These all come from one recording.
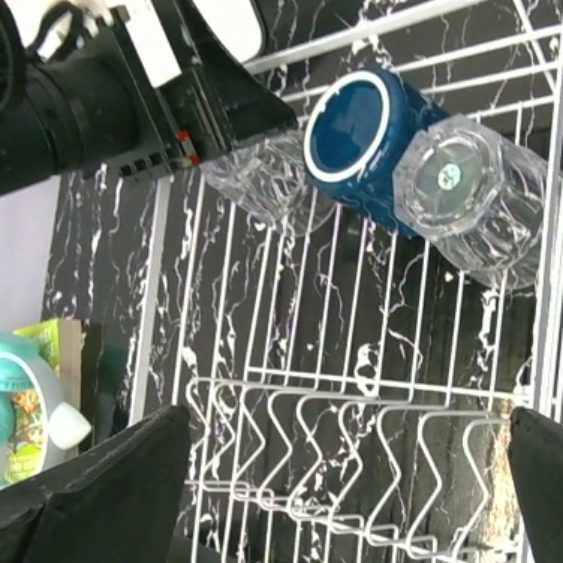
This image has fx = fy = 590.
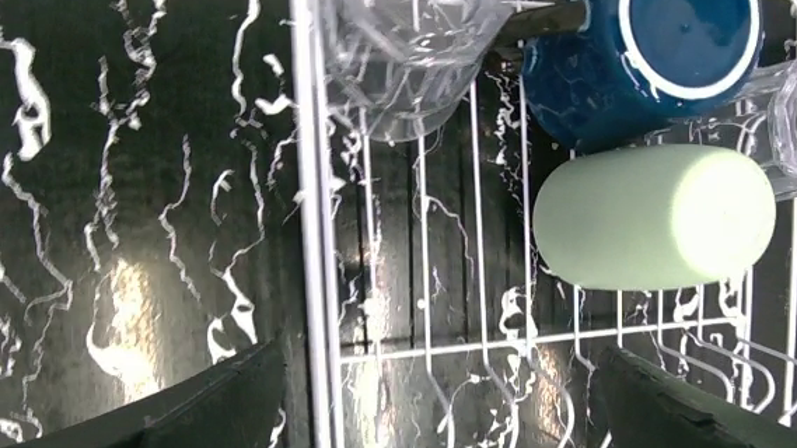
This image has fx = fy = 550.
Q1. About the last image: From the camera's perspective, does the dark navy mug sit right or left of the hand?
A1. right

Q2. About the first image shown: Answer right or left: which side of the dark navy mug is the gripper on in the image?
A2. left

